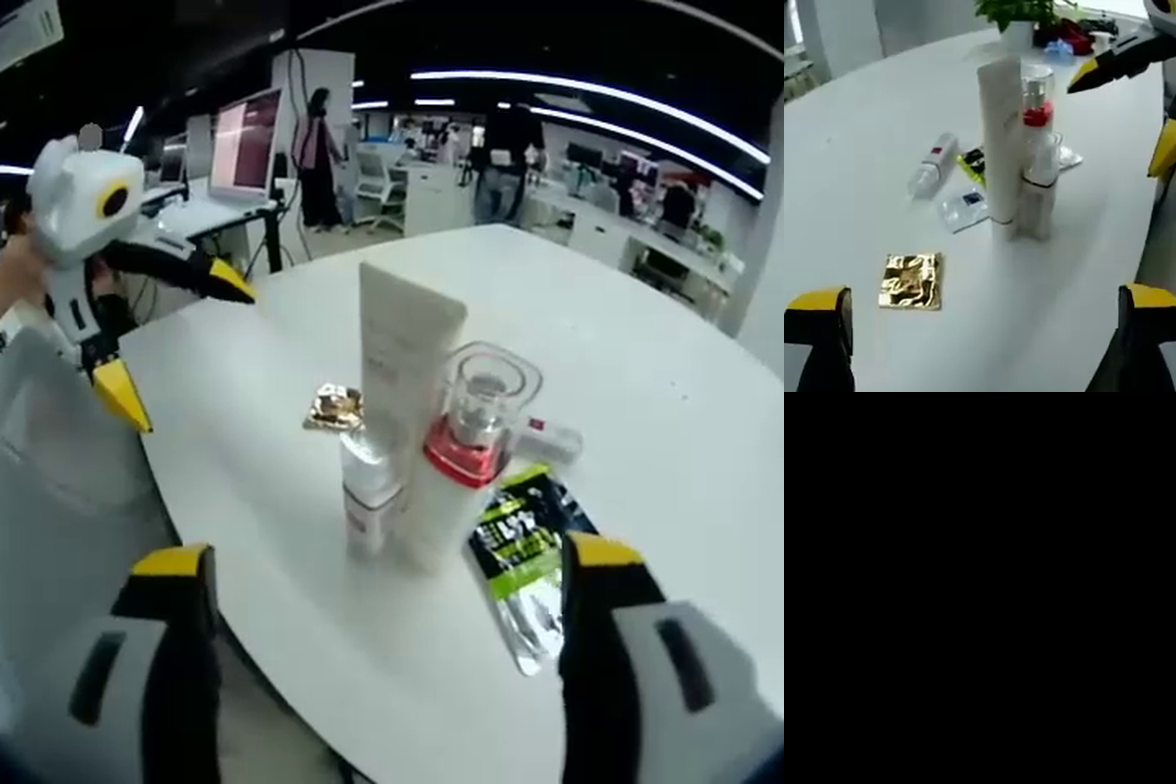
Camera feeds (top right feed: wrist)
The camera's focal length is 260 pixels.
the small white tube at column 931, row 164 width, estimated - 4.5 cm
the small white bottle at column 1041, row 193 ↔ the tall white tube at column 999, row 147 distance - 6.3 cm
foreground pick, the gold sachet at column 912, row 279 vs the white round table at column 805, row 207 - the gold sachet
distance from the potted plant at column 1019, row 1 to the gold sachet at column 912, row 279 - 94.7 cm
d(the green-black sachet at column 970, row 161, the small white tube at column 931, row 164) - 6.8 cm
